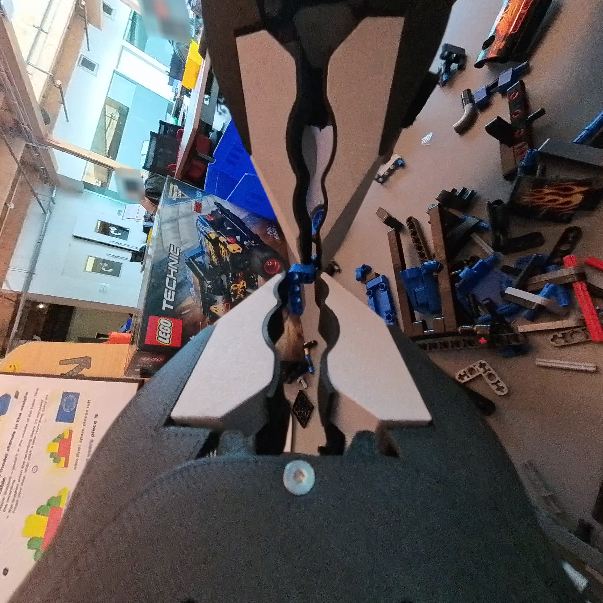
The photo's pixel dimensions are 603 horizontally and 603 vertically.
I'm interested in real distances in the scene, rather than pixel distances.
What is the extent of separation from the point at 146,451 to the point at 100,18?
8137 millimetres

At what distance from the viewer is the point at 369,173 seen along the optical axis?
0.110 metres

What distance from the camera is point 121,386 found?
275 millimetres

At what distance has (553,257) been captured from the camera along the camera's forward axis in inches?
6.03

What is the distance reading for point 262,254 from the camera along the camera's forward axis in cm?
38.1

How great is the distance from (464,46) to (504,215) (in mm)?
186

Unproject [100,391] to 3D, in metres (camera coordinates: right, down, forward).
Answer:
(-0.221, 0.098, 0.277)

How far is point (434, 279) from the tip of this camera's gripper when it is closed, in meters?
0.116

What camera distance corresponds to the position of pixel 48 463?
0.875 ft

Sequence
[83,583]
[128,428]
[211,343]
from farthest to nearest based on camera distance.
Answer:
[211,343] > [128,428] > [83,583]

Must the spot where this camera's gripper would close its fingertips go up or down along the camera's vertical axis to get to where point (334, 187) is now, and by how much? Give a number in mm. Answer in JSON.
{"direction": "up", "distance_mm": 36}

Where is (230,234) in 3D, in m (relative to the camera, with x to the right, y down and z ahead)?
(-0.101, -0.096, 0.363)

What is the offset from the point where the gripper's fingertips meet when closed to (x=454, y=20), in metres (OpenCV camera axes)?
(0.147, -0.255, 0.092)

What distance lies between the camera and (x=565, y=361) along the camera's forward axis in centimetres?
14.0

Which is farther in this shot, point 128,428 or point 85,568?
point 128,428

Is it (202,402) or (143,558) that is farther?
(202,402)

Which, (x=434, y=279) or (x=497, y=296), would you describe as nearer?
(x=497, y=296)

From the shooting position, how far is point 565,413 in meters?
0.139

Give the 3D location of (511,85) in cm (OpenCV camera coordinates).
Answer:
(15.5, -16.0, 18.7)

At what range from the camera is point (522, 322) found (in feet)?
0.525

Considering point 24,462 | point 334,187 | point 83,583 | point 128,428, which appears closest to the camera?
point 83,583

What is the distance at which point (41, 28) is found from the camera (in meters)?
4.070

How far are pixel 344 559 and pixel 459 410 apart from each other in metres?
0.044

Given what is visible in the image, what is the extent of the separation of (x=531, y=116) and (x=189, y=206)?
35.4cm

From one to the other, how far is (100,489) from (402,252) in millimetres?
231

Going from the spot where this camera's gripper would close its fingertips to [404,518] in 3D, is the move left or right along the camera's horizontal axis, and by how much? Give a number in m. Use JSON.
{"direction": "right", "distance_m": 0.018}

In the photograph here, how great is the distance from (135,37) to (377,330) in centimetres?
751.7
